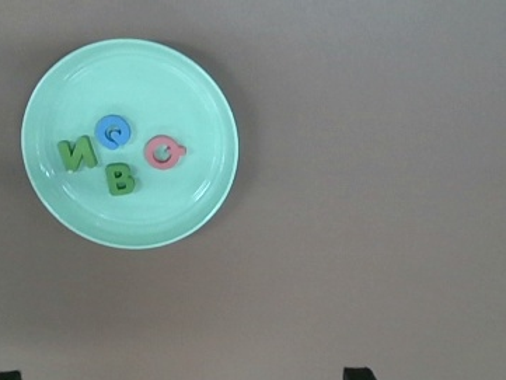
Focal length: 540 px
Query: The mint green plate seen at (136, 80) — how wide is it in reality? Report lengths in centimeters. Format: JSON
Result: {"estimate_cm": 19.8}
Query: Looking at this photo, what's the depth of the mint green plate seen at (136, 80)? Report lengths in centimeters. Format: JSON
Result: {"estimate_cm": 49.9}
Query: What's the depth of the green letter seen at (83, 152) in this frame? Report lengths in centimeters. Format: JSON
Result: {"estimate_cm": 51.5}
